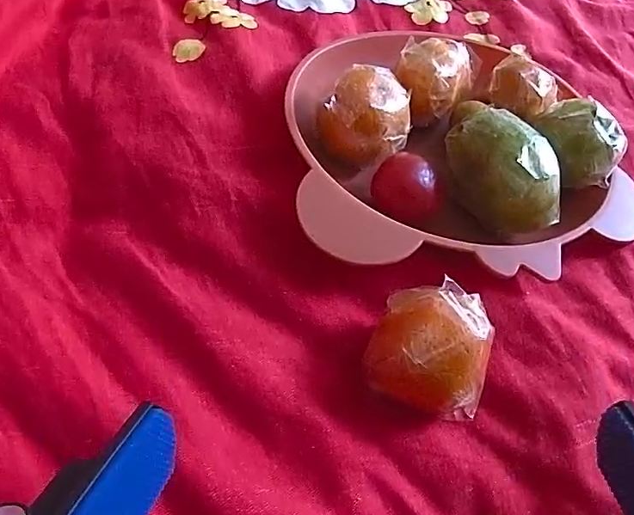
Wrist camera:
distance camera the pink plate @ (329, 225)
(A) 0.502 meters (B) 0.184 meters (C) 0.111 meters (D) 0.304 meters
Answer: (B)
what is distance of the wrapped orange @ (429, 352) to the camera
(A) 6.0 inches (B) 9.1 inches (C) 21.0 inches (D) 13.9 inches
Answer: (A)
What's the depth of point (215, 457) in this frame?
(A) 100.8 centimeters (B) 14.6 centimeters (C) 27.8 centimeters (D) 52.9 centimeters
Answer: (B)
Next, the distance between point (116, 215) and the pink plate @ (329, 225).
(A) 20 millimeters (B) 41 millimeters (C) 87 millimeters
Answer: (C)
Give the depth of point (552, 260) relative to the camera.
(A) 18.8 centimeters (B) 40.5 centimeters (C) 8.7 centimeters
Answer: (A)
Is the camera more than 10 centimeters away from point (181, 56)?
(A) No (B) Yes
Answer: (B)
